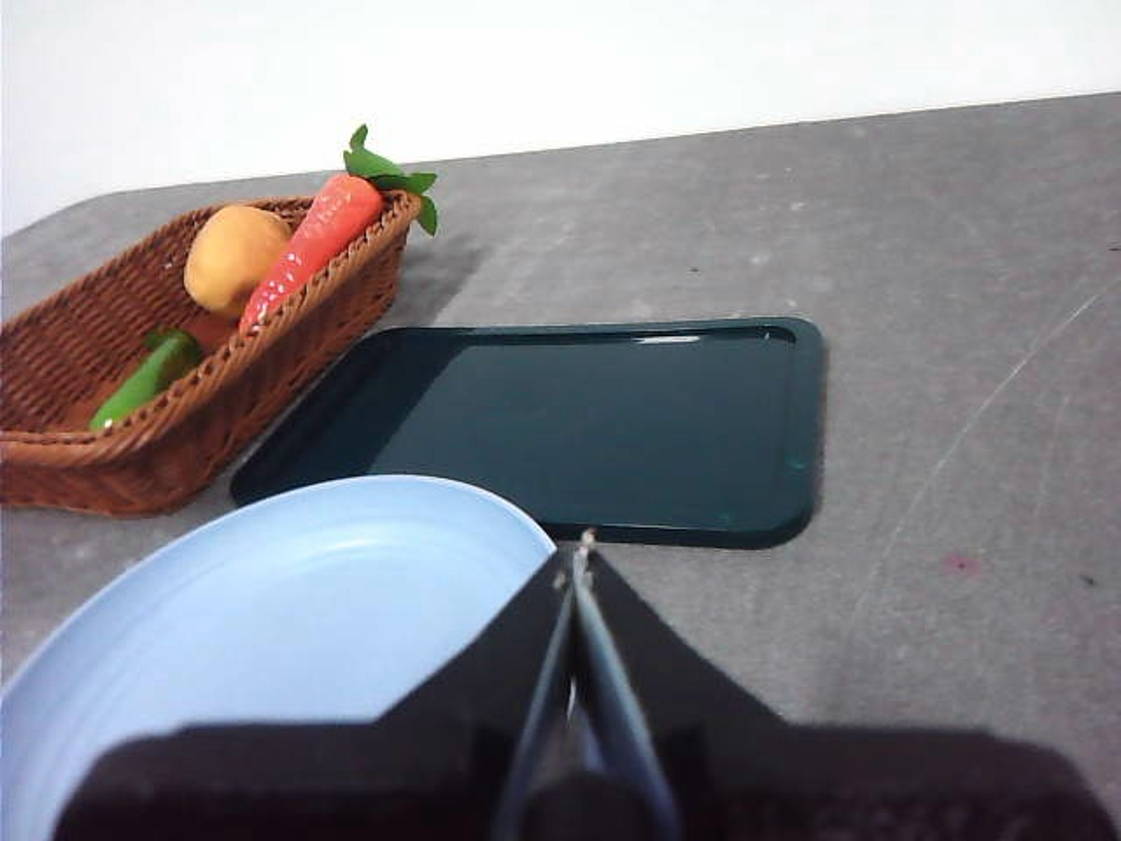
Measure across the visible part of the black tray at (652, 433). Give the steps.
Actual size ≈ 26.6 cm
Opposite edges: (275, 432), (818, 432)
Size in pixels = 818 − 275 = 543 px
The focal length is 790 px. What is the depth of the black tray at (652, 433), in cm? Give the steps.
Depth = focal length × actual size ÷ size in pixels = 790 × 26.6 ÷ 543 = 38.7 cm
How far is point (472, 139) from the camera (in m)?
0.78
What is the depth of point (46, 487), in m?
0.35
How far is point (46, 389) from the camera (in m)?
0.46
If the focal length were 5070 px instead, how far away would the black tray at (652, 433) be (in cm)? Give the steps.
Depth = focal length × actual size ÷ size in pixels = 5070 × 26.6 ÷ 543 = 248.4 cm
